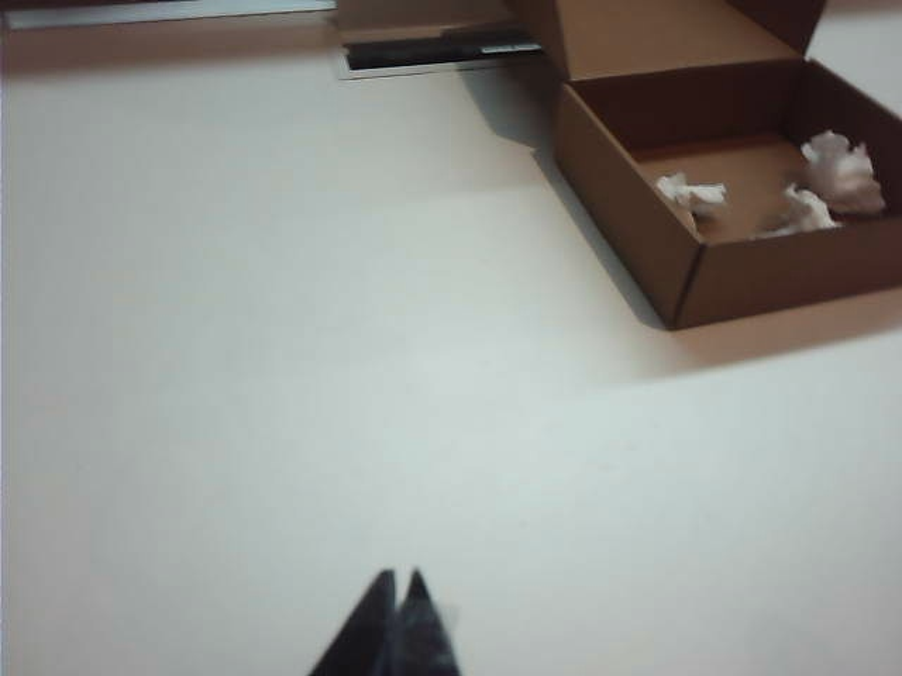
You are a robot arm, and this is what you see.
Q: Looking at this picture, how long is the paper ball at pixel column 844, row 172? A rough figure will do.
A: Around 6 cm long.
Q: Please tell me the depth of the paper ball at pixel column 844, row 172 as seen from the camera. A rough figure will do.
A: About 43 cm from the camera.
